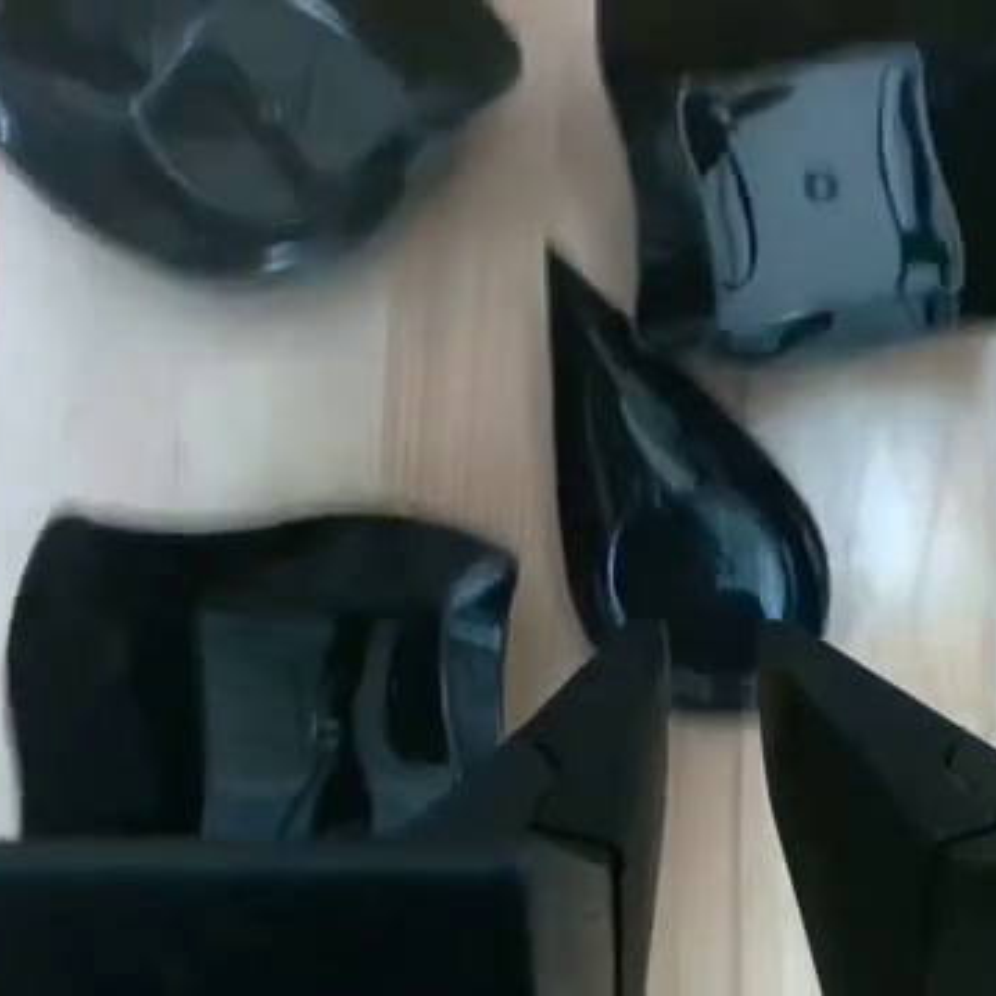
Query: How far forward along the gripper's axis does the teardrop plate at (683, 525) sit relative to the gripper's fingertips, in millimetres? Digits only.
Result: 71
